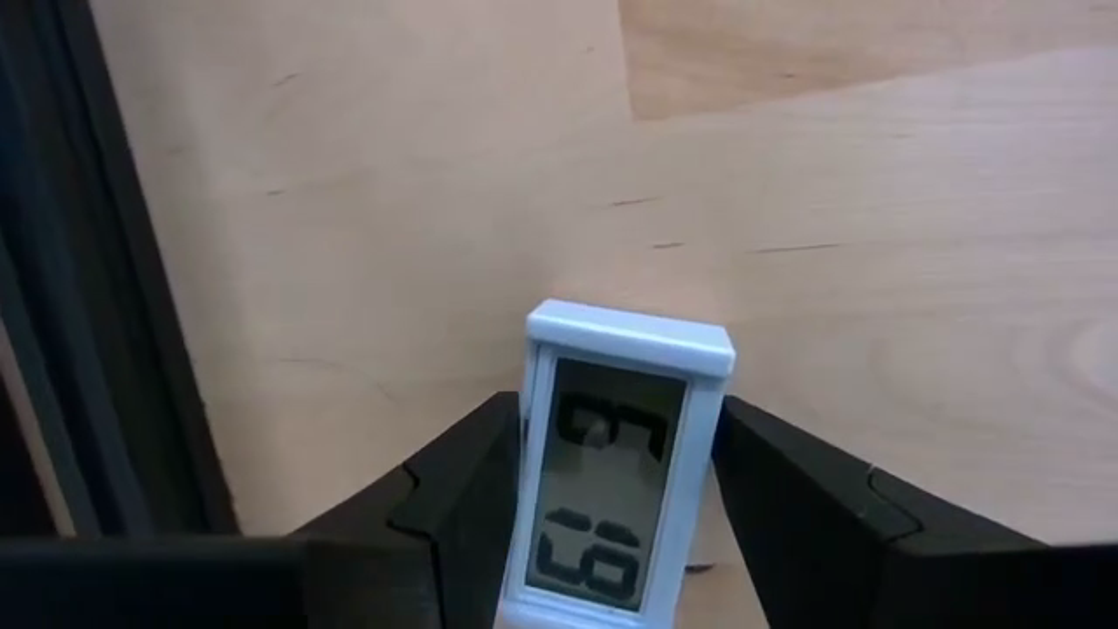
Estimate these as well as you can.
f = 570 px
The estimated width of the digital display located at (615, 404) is 0.021 m.
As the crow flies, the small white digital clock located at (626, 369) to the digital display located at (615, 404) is 0.007 m.
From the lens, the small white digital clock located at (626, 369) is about 0.091 m away.
